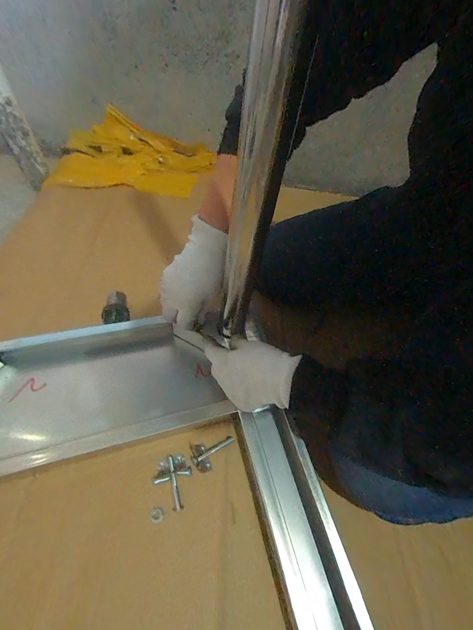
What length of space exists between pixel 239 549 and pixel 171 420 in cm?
15.7

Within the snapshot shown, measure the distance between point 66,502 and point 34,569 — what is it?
2.26 inches

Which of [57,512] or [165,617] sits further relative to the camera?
[57,512]

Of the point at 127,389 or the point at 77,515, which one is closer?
the point at 77,515

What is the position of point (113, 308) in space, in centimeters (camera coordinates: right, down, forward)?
(-18.5, -1.0, 40.8)

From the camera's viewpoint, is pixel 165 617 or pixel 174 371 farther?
pixel 174 371

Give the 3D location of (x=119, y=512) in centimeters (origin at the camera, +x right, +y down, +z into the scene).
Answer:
(-13.2, 22.3, 30.5)

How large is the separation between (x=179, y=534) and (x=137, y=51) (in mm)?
840

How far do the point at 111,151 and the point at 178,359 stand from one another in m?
0.572

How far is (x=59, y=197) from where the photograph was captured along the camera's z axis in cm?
55.0

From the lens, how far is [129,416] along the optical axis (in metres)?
0.353

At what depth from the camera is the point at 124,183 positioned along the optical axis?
63.2 centimetres

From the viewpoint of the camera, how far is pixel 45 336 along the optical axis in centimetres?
36.1

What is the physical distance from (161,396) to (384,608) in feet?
1.177

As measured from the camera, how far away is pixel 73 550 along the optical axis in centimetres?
28.5

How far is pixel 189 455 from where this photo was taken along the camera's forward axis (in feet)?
1.088

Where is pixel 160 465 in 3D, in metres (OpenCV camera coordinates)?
(-0.091, 0.180, 0.324)

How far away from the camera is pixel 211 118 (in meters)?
0.636

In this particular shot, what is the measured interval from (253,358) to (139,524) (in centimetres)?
22.5

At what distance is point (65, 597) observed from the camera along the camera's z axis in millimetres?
265

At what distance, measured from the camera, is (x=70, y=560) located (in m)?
0.281
